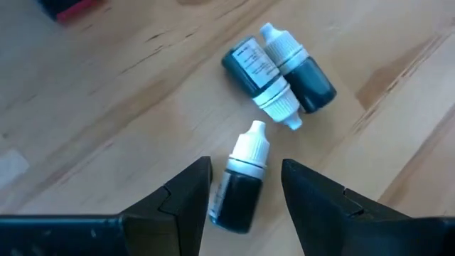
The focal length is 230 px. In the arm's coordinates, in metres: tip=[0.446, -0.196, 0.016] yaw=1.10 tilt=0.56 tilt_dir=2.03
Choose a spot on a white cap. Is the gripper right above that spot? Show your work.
White cap: pixel (250, 152)
Spot straight below the gripper: (250, 170)
Offset right in the image: about -0.006 m
Offset up in the image: about 0.009 m
Image right, in the arm's axes = (cos(yaw), sin(yaw)) = (cos(1.10), sin(1.10)) = (0.454, 0.891)
Image up, in the arm's axes = (-sin(yaw), cos(yaw)) = (-0.891, 0.454)
Move = offset right * image right + offset up * image up = -0.006 * (0.454, 0.891) + 0.009 * (-0.891, 0.454) = (-0.011, -0.001) m
Target = tip + move = (0.446, -0.196) + (-0.011, -0.001) = (0.435, -0.197) m
Length of the move = sqrt((-0.011)^2 + (-0.001)^2) = 0.011 m
Lined up (within 0.02 m)? 0.011 < 0.02, so yes
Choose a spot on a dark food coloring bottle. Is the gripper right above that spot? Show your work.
Dark food coloring bottle: pixel (231, 212)
Spot straight below the gripper: (250, 170)
Offset right in the image: about -0.013 m
Offset up in the image: about -0.016 m
Image right, in the arm's axes = (cos(yaw), sin(yaw)) = (cos(1.10), sin(1.10)) = (0.454, 0.891)
Image up, in the arm's axes = (-sin(yaw), cos(yaw)) = (-0.891, 0.454)
Move = offset right * image right + offset up * image up = -0.013 * (0.454, 0.891) + (-0.016) * (-0.891, 0.454) = (0.008, -0.019) m
Target = tip + move = (0.446, -0.196) + (0.008, -0.019) = (0.454, -0.215) m
Length of the move = sqrt(0.008^2 + (-0.019)^2) = 0.021 m
Lined up (within 0.02 m)? 0.021 >= 0.02, so no
